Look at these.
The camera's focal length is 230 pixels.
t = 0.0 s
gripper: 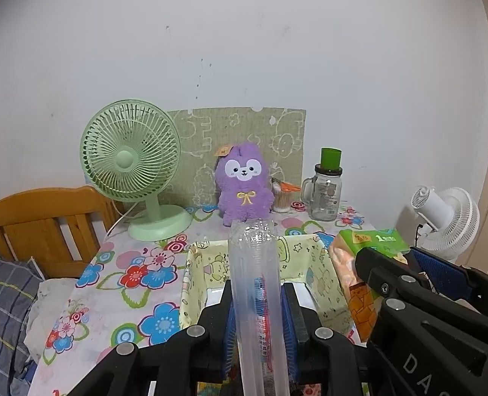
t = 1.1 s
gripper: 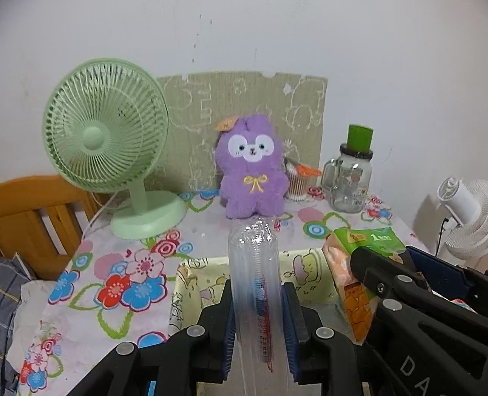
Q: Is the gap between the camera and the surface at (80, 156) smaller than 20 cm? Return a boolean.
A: false
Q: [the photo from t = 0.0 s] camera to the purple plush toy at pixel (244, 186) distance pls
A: The camera is 55.8 cm from the purple plush toy at pixel (244, 186).
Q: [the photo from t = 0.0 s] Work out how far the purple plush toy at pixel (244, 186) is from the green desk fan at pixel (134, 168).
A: Roughly 25.9 cm in a straight line.
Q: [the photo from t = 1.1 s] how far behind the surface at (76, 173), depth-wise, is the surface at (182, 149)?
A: Estimated 23.4 cm.
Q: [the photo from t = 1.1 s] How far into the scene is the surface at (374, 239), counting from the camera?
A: Around 12.6 cm.
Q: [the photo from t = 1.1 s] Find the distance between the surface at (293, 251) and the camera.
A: 22.4 cm from the camera.
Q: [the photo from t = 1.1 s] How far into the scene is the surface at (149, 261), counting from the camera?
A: Approximately 35.0 cm.
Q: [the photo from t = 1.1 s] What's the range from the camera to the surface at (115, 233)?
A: Maybe 41.6 cm.
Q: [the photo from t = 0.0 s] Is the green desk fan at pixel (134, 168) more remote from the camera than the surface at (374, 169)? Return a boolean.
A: false
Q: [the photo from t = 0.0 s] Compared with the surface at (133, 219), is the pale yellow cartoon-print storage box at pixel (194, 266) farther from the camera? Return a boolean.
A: false
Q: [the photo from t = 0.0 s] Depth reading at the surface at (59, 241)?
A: Its depth is about 65.6 cm.
